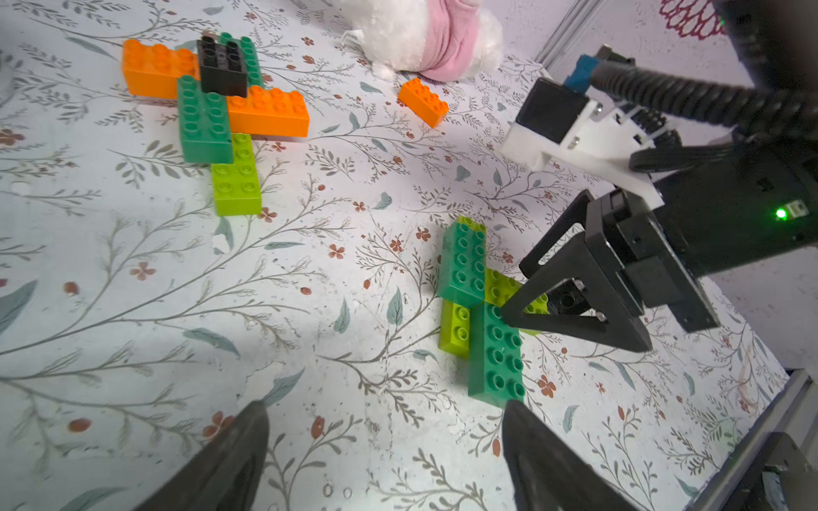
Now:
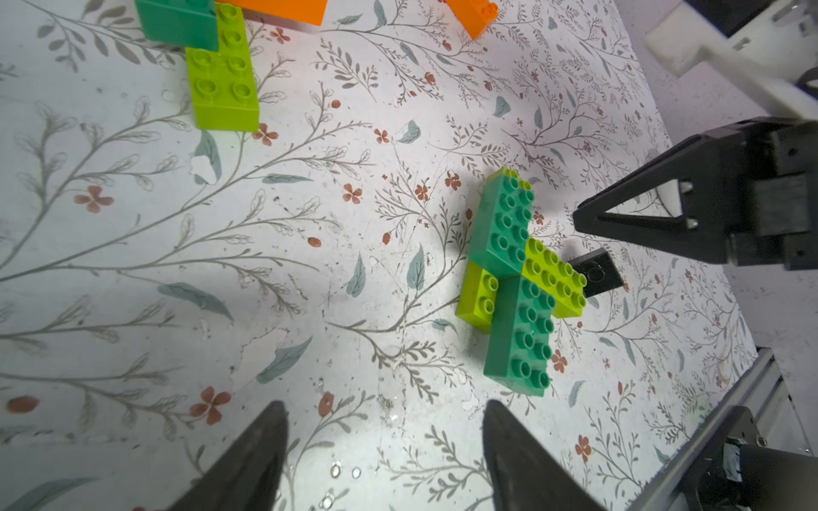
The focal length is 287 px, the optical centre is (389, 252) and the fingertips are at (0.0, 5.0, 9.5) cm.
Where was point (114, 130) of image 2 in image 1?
[159, 223]
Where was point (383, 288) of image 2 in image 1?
[365, 324]
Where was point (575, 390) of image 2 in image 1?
[569, 415]
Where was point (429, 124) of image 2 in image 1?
[399, 193]
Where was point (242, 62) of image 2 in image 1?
[249, 168]
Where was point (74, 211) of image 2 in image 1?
[129, 280]
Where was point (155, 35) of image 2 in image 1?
[191, 159]
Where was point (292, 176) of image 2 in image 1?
[287, 243]
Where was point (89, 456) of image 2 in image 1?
[123, 469]
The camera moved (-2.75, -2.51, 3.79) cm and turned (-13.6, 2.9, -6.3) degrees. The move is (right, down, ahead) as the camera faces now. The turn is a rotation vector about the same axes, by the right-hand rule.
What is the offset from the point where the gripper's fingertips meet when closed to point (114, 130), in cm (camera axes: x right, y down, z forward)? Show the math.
Same point in image 1: (159, 223)
Lens distortion: small, but non-square pixels can throw off triangulation
Depth ≈ 14.0 cm
Right of the camera ≈ -13.4 cm
Down from the camera ≈ -5.6 cm
From the fingertips = (right, down, depth) − fingertips = (-13.4, -5.6, 14.0) − (0.0, 5.0, 9.5) = (-13.4, -10.6, 4.5) cm
Would the fingertips close on that exact spot? no
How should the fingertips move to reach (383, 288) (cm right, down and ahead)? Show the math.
Same point in image 1: (365, 324)
Lens distortion: small
Corrected for the turn = (365, 324) rotated by (13.6, -2.9, 6.3) degrees = (347, 251)
Disparity in y = 251 − 288 = -37 px
Pixels from centre = 251 − 252 = -1 px
Depth = (focal length × move down − pixels from centre × move ahead) ÷ disparity = (287 × (-2.51) − (-1) × 3.79) ÷ (-37) = (-720.37 − (-3.79)) ÷ (-37) = -716.58 ÷ (-37) = 19.4 cm
Right of the camera = (x − centre x) × depth ÷ focal length = (383 − 389) × 19.4 ÷ 287 = -0.4 cm
Down from the camera = (y − centre y) × depth ÷ focal length = (288 − 252) × 19.4 ÷ 287 = 2.4 cm
From the fingertips = (right, down, depth) − fingertips = (-0.4, 2.4, 19.4) − (0.0, 5.0, 9.5) = (-0.4, -2.6, 9.9) cm
Would the fingertips close on that exact spot? no
